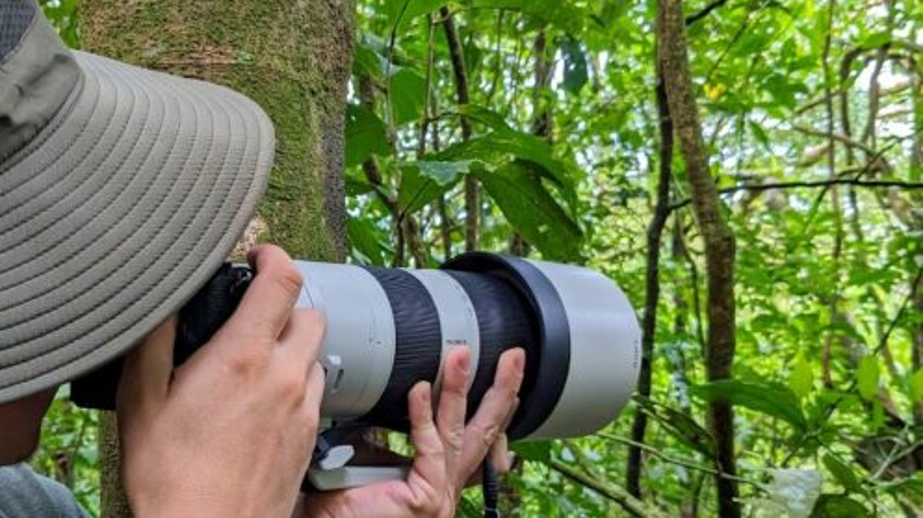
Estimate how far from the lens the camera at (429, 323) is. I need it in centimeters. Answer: Roughly 93.5cm.
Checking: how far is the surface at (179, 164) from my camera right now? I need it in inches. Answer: About 29.3in from the camera.
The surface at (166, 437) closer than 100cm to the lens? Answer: Yes
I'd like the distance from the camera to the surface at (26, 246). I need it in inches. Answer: Looks like 27.2in.
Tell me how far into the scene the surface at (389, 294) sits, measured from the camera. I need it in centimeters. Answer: 92.2cm or so.
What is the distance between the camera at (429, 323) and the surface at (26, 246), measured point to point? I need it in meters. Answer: ~0.318m
